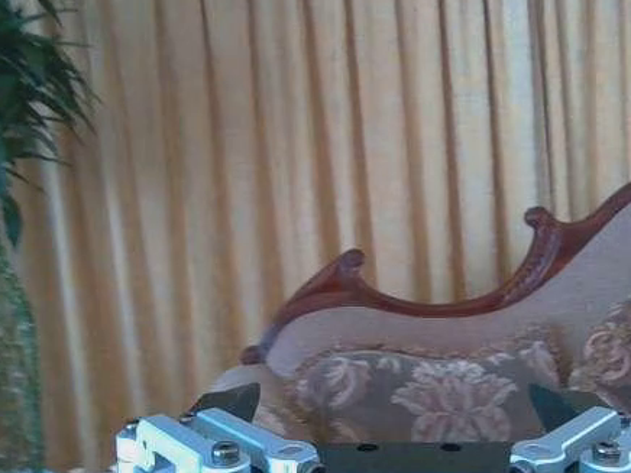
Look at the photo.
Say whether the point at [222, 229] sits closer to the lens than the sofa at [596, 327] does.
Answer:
no
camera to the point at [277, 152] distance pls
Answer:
roughly 2.2 m
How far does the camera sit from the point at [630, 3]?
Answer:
roughly 2.1 m
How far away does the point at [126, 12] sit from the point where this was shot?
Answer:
roughly 2.1 m
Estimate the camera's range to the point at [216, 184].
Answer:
roughly 2.2 m
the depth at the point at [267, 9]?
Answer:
roughly 2.1 m
